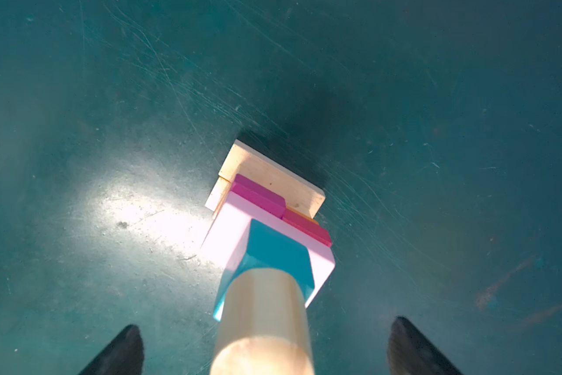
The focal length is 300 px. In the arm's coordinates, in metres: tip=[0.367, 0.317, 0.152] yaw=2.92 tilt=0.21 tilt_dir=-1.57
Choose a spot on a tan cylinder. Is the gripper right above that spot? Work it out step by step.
Tan cylinder: at (262, 352)
Spot straight below the gripper: (255, 339)
Gap right in the image ≈ 0.003 m
Gap up in the image ≈ 0.007 m (measured parallel to the ground, though from here the point appears below the landing spot)
Image right, in the arm's axes = (cos(yaw), sin(yaw)) = (cos(2.92), sin(2.92)) = (-0.976, 0.220)
Image up, in the arm's axes = (-sin(yaw), cos(yaw)) = (-0.220, -0.976)
Move = gap right * image right + gap up * image up = 0.003 * (-0.976, 0.220) + 0.007 * (-0.220, -0.976) = (-0.004, -0.006) m
Goal = tip + move = (0.367, 0.317) + (-0.004, -0.006) = (0.363, 0.311) m
Length of the move = sqrt((-0.004)^2 + (-0.006)^2) = 0.007 m
Lined up (within 0.02 m)? 0.007 < 0.02, so yes
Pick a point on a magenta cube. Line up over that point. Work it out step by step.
Magenta cube: at (258, 195)
Spot straight below the gripper: (255, 339)
Gap right in the image ≈ -0.002 m
Gap up in the image ≈ 0.022 m
Image right, in the arm's axes = (cos(yaw), sin(yaw)) = (cos(2.92), sin(2.92)) = (-0.976, 0.220)
Image up, in the arm's axes = (-sin(yaw), cos(yaw)) = (-0.220, -0.976)
Move = gap right * image right + gap up * image up = -0.002 * (-0.976, 0.220) + 0.022 * (-0.220, -0.976) = (-0.003, -0.022) m
Goal = tip + move = (0.367, 0.317) + (-0.003, -0.022) = (0.364, 0.295) m
Length of the move = sqrt((-0.003)^2 + (-0.022)^2) = 0.022 m
Lined up already (within 0.02 m)? 0.022 >= 0.02, so no
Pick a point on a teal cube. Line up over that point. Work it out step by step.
Teal cube: at (276, 247)
Spot straight below the gripper: (255, 339)
Gap right in the image ≈ 0.006 m
Gap up in the image ≈ 0.013 m
Image right, in the arm's axes = (cos(yaw), sin(yaw)) = (cos(2.92), sin(2.92)) = (-0.976, 0.220)
Image up, in the arm's axes = (-sin(yaw), cos(yaw)) = (-0.220, -0.976)
Move = gap right * image right + gap up * image up = 0.006 * (-0.976, 0.220) + 0.013 * (-0.220, -0.976) = (-0.009, -0.011) m
Goal = tip + move = (0.367, 0.317) + (-0.009, -0.011) = (0.358, 0.306) m
Length of the move = sqrt((-0.009)^2 + (-0.011)^2) = 0.014 m
Lined up already (within 0.02 m)? 0.014 < 0.02, so yes
